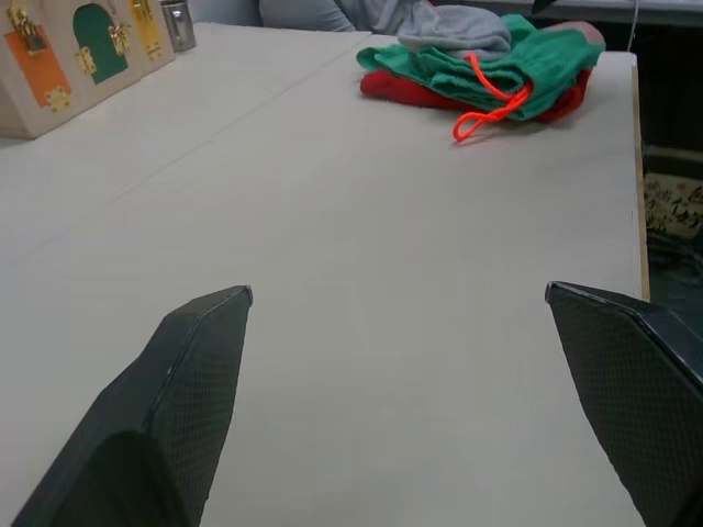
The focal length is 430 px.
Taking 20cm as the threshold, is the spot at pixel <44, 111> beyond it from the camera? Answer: yes
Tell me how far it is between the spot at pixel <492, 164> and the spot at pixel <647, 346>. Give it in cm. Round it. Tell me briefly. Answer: About 33cm.
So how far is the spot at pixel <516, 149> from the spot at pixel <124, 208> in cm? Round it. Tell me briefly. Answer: The distance is about 34cm.
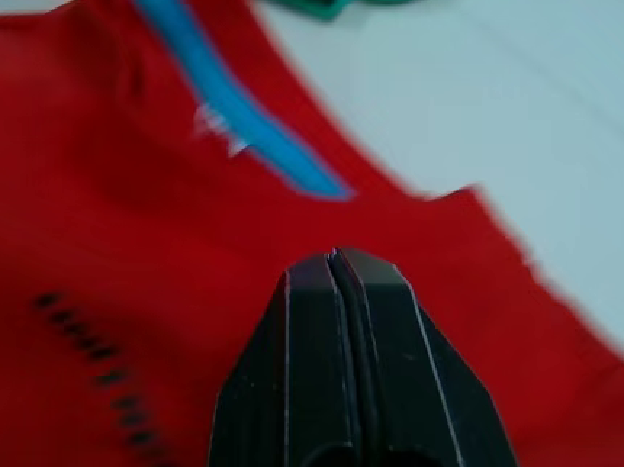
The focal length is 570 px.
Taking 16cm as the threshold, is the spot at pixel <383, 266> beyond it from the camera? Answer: no
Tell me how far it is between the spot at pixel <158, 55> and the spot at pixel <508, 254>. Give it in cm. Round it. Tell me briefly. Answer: About 12cm.
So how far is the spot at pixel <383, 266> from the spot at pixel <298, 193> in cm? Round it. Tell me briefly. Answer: The distance is about 10cm.
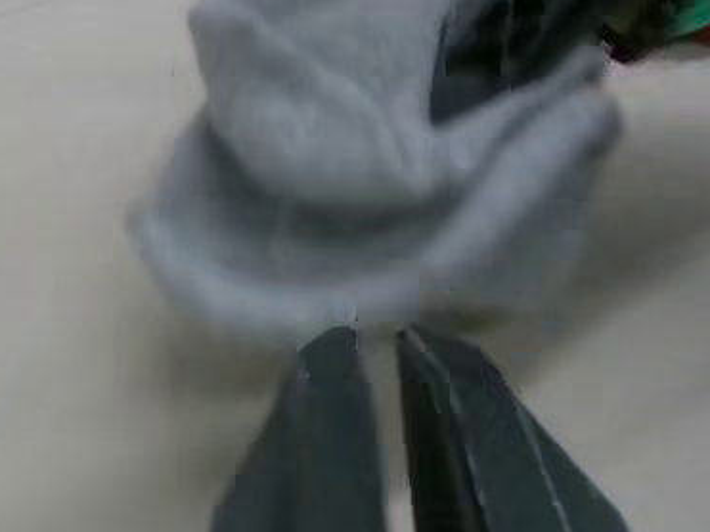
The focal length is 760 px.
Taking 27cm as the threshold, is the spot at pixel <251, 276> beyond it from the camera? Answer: no
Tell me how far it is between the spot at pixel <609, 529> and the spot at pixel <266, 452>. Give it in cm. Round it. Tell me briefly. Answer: About 3cm.
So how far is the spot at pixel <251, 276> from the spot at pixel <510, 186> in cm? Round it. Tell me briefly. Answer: The distance is about 5cm.
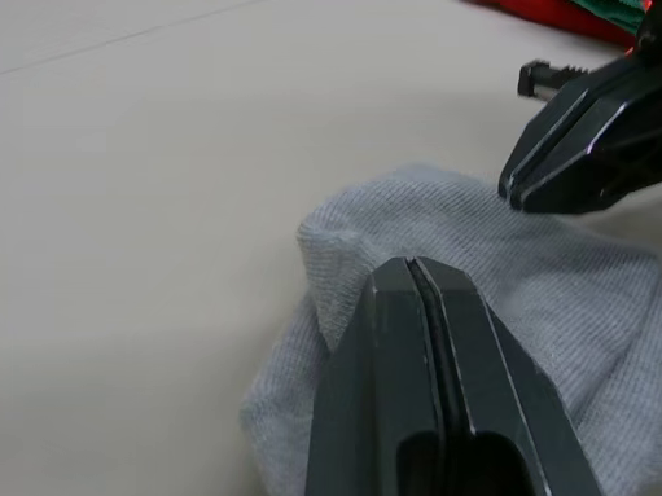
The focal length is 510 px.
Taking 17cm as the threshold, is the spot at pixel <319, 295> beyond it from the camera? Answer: no
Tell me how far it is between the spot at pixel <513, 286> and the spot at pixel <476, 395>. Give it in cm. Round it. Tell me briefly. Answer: About 7cm.
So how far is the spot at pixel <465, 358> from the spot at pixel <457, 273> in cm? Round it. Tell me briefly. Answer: The distance is about 2cm.
